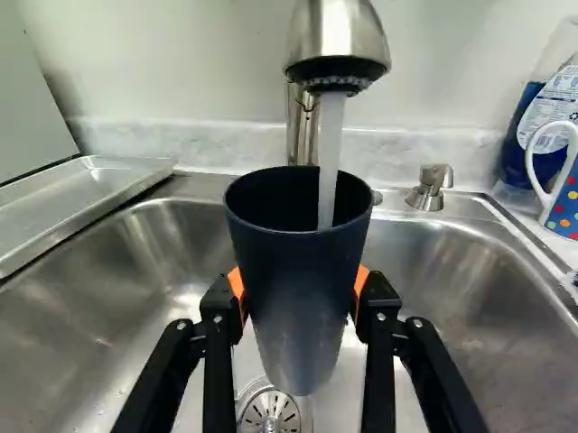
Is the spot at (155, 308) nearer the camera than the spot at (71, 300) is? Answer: no
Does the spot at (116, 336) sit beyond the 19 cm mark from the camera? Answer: yes
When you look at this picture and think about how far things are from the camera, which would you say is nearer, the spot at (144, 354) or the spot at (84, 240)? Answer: the spot at (84, 240)
